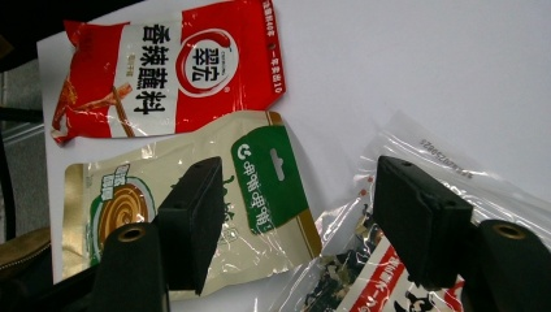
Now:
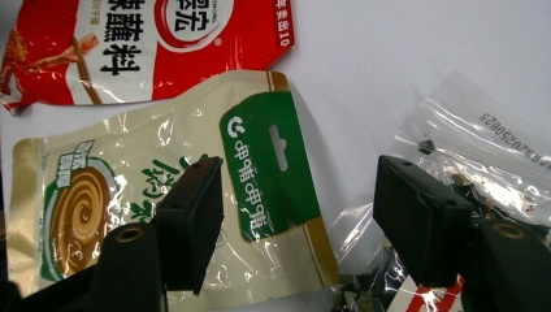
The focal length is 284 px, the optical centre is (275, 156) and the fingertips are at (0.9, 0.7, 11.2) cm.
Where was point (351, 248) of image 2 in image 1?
[331, 237]
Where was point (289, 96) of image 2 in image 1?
[283, 129]
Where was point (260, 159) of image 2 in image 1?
[263, 173]
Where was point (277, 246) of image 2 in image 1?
[278, 236]
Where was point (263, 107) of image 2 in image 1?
[264, 136]
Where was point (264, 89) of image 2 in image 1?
[265, 123]
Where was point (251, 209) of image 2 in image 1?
[257, 211]
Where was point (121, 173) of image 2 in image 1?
[154, 188]
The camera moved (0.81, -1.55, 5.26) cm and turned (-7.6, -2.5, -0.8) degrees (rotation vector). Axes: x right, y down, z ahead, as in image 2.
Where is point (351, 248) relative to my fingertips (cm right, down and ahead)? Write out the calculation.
Same point in image 1: (331, 237)
Lens distortion: small
With the camera's turn undone = (331, 237) rotated by (7.6, 2.5, 0.8) degrees = (341, 199)
Disparity in y = 199 − 248 = -49 px
Pixels from centre = 199 − 156 = 43 px
Depth = (focal length × move down − pixels from centre × move ahead) ÷ disparity = (284 × (-1.55) − 43 × 5.26) ÷ (-49) = (-440.2 − 226.18) ÷ (-49) = -666.38 ÷ (-49) = 13.6 cm
Right of the camera = (x − centre x) × depth ÷ focal length = (351 − 275) × 13.6 ÷ 284 = 3.6 cm
Down from the camera = (y − centre y) × depth ÷ focal length = (248 − 156) × 13.6 ÷ 284 = 4.4 cm
From the fingertips = (right, down, depth) − fingertips = (3.6, 4.4, 13.6) − (0.9, 0.7, 11.2) = (2.7, 3.7, 2.4) cm
Would closing now pinch that exact spot? no
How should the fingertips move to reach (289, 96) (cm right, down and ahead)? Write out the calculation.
Same point in image 1: (283, 129)
Lens distortion: small
With the camera's turn undone = (283, 129) rotated by (7.6, 2.5, 0.8) degrees = (296, 90)
Disparity in x = 296 − 289 = 7 px, too small to triangulate
Estimated depth ≈ 14.8 cm
Right of the camera = (x − centre x) × depth ÷ focal length = (289 − 275) × 14.8 ÷ 284 = 0.7 cm
Down from the camera = (y − centre y) × depth ÷ focal length = (96 − 156) × 14.8 ÷ 284 = -3.1 cm
From the fingertips = (right, down, depth) − fingertips = (0.7, -3.1, 14.8) − (0.9, 0.7, 11.2) = (-0.2, -3.8, 3.6) cm
Would closing now pinch that exact spot? no
